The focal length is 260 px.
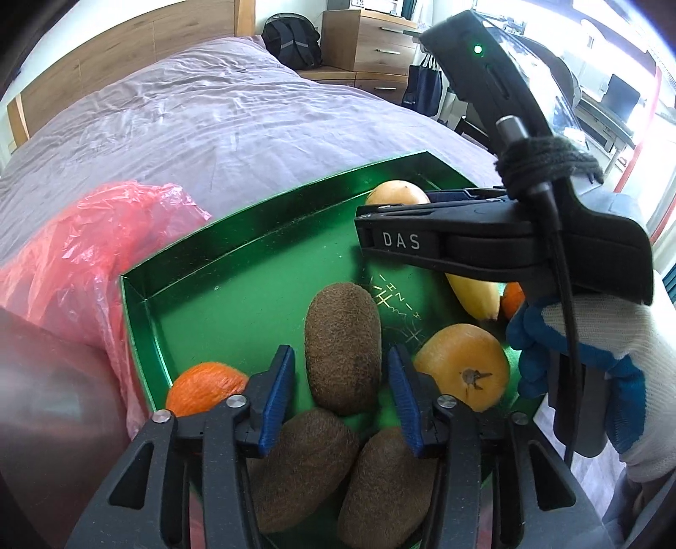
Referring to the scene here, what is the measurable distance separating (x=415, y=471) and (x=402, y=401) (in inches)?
1.38

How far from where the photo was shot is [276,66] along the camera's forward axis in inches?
29.50

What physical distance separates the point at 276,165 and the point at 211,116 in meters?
0.248

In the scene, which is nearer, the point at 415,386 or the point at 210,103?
the point at 415,386

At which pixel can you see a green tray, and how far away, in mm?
[236,270], 170 mm

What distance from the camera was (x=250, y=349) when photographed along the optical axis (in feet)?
0.461

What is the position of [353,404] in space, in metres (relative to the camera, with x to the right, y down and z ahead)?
(0.007, 0.054, 0.110)

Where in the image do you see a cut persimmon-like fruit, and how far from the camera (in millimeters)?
(463,365), 106 millimeters

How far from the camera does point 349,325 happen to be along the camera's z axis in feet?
0.396

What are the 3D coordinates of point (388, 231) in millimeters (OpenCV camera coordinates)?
(22, -23, 110)

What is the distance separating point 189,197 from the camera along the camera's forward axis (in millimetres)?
163

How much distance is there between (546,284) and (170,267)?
0.666 ft

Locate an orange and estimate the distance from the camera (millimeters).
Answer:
(204,390), 91 millimeters

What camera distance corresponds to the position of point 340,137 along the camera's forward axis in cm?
28.6

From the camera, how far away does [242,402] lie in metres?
0.076

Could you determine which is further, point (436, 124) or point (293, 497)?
point (436, 124)

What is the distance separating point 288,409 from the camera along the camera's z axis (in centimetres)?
12.2

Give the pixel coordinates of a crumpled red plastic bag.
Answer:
(84,253)

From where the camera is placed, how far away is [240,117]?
32.9cm

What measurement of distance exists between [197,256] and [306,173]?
0.129m
